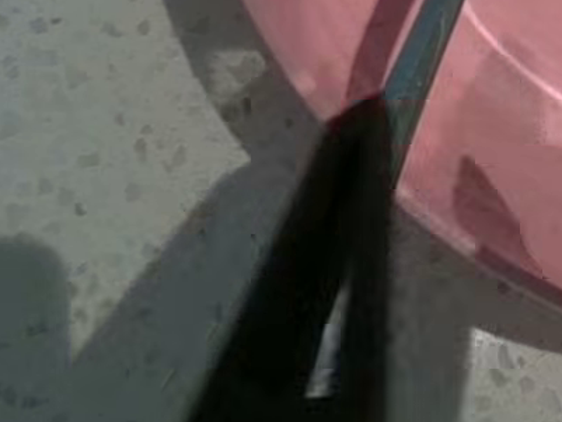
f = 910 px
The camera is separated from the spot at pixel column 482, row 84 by 16 cm.
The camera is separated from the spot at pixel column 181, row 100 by 16 cm.
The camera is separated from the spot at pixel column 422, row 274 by 16 cm.
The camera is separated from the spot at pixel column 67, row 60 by 16 cm.
